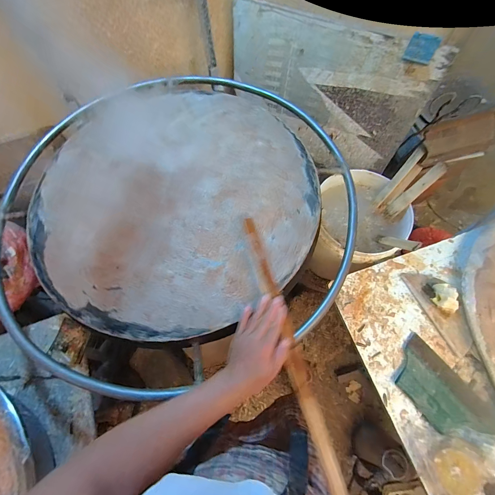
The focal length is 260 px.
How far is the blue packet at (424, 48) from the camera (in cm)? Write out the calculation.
Edge pixels: (430, 34), (415, 63)
Real size ≈ 8.2 cm
Size in pixels = √((430 - 415)² + (63 - 34)²) = 33 px
Distance from the camera = focal length · real size / size in pixels = 260 · 8.2 / 33 = 64.6 cm
